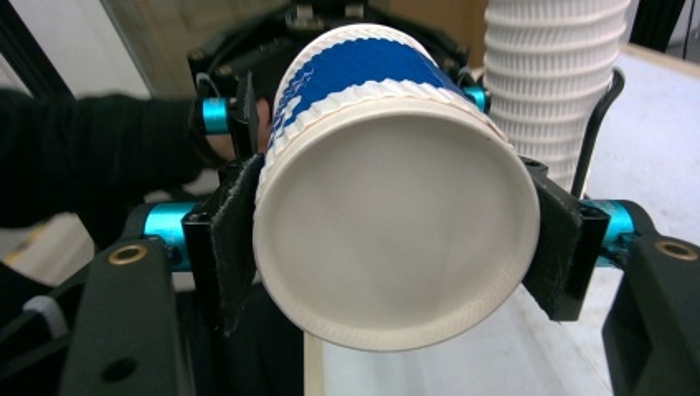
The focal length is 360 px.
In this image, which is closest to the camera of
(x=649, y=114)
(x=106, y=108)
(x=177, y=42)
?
(x=106, y=108)

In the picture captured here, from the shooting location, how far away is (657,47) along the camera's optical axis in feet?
3.774

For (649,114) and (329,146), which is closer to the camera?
(329,146)

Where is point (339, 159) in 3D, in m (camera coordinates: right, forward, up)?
(-0.002, 0.070, 0.007)

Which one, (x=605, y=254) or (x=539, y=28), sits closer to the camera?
(x=605, y=254)

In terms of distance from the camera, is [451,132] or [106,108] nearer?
[451,132]

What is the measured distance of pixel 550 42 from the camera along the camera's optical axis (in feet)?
0.655

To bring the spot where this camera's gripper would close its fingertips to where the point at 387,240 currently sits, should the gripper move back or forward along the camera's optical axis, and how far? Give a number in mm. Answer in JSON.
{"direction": "back", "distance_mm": 35}

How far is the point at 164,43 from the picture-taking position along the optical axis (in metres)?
2.481

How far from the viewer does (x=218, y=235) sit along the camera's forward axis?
75 mm

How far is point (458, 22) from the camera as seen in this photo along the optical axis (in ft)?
5.565

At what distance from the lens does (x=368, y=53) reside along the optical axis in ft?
0.308

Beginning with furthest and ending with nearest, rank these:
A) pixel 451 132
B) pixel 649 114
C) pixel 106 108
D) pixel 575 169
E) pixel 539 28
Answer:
1. pixel 649 114
2. pixel 106 108
3. pixel 575 169
4. pixel 539 28
5. pixel 451 132

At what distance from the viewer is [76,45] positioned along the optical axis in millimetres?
2238

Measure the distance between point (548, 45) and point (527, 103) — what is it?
0.116ft

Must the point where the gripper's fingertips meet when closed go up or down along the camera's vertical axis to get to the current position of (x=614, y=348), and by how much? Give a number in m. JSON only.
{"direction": "down", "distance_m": 0.023}

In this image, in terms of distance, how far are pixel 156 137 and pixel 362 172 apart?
1.019 feet

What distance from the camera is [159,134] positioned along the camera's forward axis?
321 mm

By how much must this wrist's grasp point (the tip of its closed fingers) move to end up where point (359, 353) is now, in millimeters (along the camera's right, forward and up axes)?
(-3, 134, -101)

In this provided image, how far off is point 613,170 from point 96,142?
492mm

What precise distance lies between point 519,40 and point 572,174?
0.330 feet

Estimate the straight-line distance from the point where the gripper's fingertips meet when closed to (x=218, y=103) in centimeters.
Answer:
8.5

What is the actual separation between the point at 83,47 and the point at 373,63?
2908mm

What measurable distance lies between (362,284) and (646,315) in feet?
0.168

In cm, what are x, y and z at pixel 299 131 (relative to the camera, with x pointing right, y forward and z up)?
(-1.0, 7.2, 1.3)

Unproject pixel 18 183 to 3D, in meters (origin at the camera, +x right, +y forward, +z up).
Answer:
(-0.298, 0.321, 0.012)

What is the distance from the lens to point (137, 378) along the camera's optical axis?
1.73 inches
